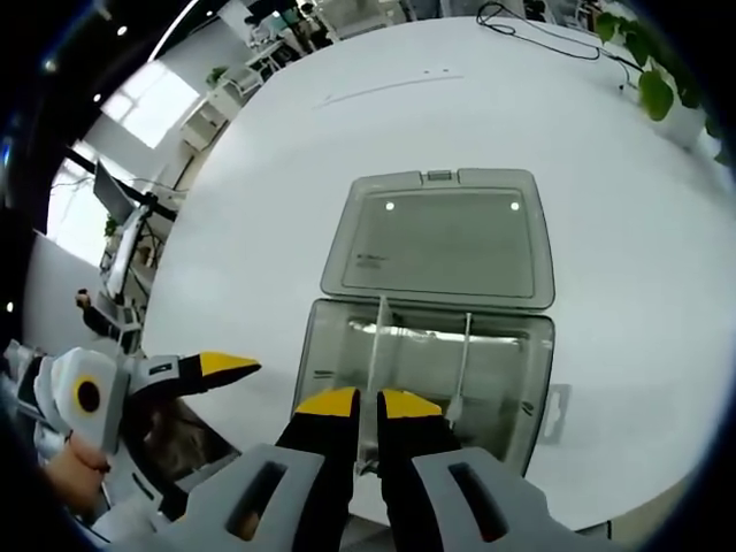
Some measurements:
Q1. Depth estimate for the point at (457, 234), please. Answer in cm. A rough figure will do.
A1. It's 17 cm away.

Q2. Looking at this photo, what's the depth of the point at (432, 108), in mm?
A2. It's 256 mm away.

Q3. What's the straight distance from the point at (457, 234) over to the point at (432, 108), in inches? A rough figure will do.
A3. Just about 8 in.

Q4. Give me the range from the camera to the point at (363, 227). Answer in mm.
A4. Roughly 200 mm from the viewpoint.

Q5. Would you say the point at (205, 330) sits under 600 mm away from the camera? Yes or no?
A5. Yes.

